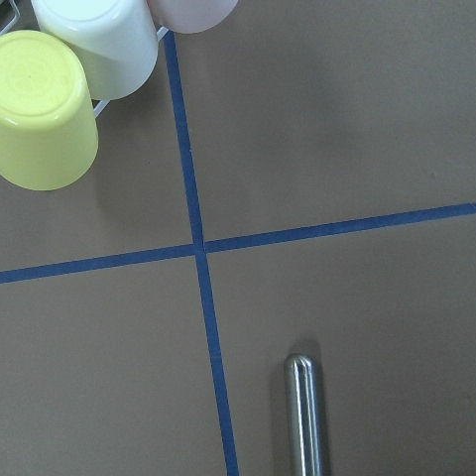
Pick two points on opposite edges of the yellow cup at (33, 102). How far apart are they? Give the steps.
Actual size ≈ 9.6 cm
Opposite edges: (18, 31), (51, 189)
Size in pixels = sqrt((51 - 18)^2 + (189 - 31)^2) = 161 px
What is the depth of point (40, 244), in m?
0.392
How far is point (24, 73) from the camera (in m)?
0.239
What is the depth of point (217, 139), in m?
0.391
